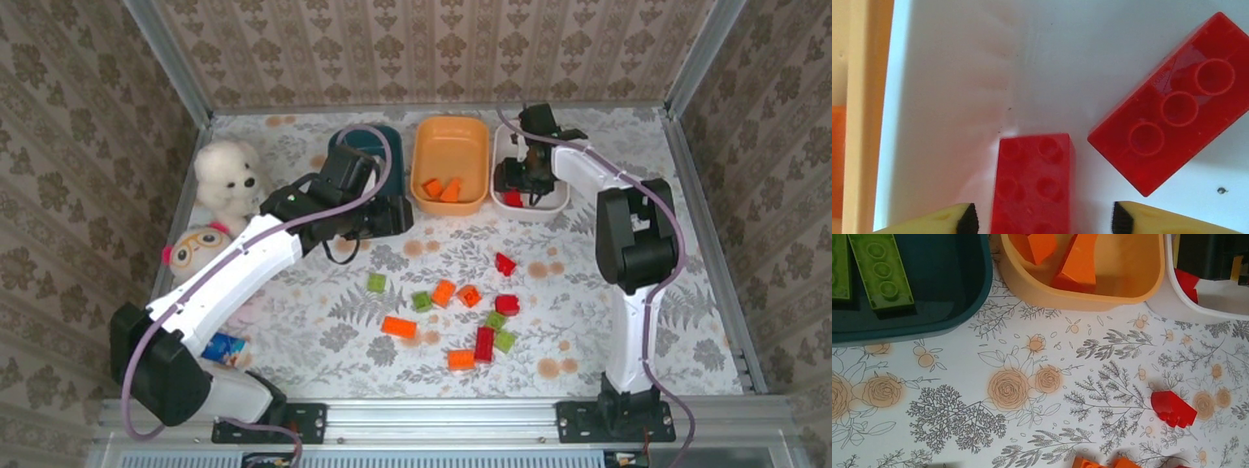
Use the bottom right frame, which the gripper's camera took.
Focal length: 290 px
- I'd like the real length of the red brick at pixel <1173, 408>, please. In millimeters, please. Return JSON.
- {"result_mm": 58}
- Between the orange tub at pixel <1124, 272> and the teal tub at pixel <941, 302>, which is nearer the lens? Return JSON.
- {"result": "teal tub"}
